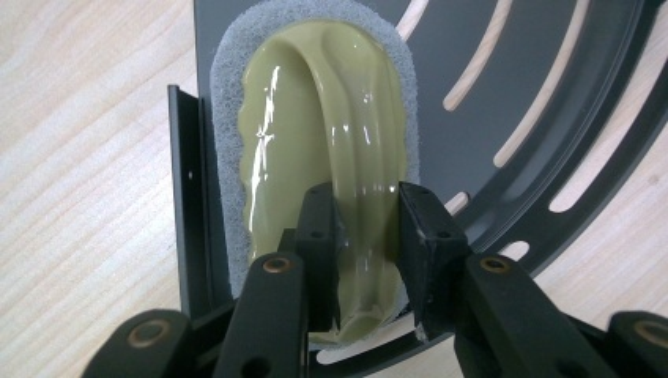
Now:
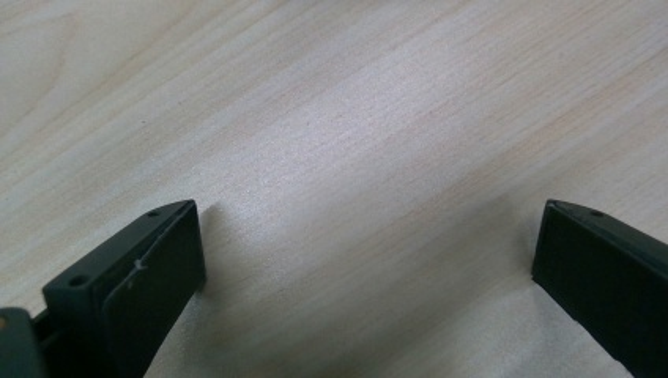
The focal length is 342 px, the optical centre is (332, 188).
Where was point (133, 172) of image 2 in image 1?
out of view
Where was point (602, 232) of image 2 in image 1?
on the gripper
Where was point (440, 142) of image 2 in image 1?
out of view
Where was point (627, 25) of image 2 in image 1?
[449, 348]
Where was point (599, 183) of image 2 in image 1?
out of view
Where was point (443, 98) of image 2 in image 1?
out of view
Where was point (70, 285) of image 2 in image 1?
on the gripper
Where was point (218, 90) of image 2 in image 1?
out of view
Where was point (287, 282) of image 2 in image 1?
out of view
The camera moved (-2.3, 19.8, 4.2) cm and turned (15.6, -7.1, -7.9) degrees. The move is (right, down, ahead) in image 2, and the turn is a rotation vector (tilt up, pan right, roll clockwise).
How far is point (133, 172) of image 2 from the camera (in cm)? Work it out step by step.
Same point in image 1: out of view, so can't triangulate
Depth by eye ~ 9.9 cm
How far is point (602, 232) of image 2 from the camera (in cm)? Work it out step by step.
Same point in image 1: it moves with the camera, so can't triangulate
Depth by eye ~ 6.7 cm
